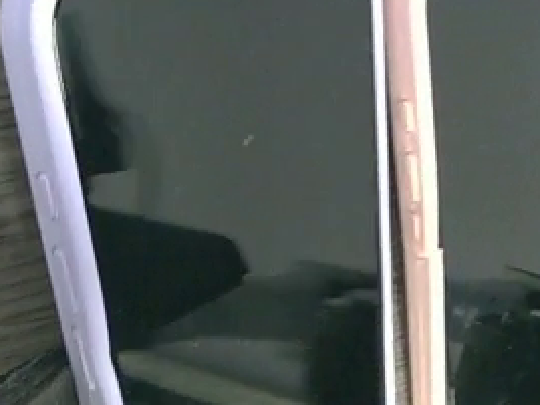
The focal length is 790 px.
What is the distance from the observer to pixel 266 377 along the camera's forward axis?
0.159 meters

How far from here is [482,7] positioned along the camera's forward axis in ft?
0.565

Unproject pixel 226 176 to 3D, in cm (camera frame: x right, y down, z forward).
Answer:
(-0.8, -0.4, 14.4)

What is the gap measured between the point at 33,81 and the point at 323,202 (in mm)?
62

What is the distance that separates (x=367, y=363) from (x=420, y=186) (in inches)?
1.65

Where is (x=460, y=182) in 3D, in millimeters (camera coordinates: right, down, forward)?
(44, -5, 181)

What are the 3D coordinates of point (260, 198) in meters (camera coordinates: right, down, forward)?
(-0.001, -0.001, 0.150)

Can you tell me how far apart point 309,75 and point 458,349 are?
0.084 metres

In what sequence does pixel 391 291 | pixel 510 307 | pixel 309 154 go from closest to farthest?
pixel 309 154, pixel 391 291, pixel 510 307

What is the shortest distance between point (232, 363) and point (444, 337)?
0.203 feet

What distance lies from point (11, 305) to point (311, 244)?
0.188 ft

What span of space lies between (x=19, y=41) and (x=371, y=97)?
71 mm

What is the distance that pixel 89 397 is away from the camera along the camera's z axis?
0.456ft

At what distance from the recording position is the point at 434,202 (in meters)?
0.175

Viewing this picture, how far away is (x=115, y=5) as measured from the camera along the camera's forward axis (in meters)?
0.125

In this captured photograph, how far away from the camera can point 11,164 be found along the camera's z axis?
140 millimetres

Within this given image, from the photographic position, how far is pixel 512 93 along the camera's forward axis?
183mm

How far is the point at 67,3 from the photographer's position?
120mm

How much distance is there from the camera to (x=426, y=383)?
0.193 metres

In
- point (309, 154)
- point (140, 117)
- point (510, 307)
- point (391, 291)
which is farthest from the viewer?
point (510, 307)

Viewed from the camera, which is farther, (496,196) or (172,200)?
(496,196)

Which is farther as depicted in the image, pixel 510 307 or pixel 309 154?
pixel 510 307

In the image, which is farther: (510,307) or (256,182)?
(510,307)
